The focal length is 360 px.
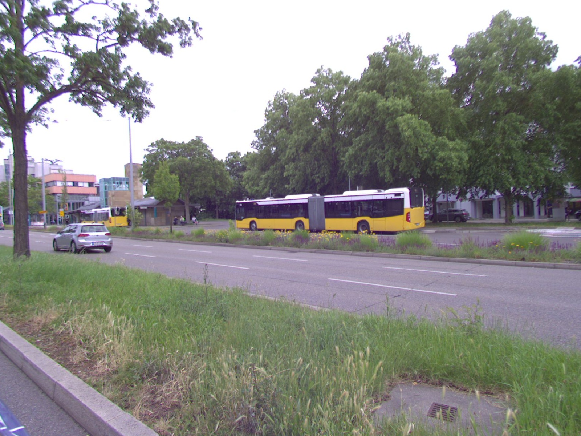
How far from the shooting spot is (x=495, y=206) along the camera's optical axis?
51747mm

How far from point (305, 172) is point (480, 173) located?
45.2 ft

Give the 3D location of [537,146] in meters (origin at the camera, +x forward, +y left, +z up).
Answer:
(26.71, -17.61, 4.97)

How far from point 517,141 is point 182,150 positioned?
136 feet

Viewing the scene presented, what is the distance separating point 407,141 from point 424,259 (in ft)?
42.1

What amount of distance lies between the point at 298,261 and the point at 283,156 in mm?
24810

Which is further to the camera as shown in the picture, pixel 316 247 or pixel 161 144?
pixel 161 144

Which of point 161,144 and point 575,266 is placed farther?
point 161,144

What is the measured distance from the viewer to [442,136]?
88.9ft

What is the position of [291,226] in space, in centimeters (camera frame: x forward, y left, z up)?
(3052, -5, -69)

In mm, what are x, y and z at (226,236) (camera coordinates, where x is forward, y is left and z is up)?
(22596, 4014, -1137)

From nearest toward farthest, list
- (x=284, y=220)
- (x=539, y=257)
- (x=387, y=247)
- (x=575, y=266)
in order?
(x=575, y=266)
(x=539, y=257)
(x=387, y=247)
(x=284, y=220)

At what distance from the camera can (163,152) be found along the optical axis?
170 ft

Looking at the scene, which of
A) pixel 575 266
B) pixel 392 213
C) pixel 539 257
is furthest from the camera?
pixel 392 213

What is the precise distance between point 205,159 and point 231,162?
23.2m

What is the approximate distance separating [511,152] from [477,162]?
8.10ft

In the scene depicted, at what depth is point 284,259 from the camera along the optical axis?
561 inches

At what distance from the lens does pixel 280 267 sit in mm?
11501

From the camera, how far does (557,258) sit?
11.8 metres

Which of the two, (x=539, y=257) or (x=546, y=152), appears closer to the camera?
(x=539, y=257)

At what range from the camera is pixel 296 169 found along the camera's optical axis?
33.5 meters

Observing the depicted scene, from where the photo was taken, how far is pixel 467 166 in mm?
25370

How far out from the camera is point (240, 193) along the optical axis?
74.6m
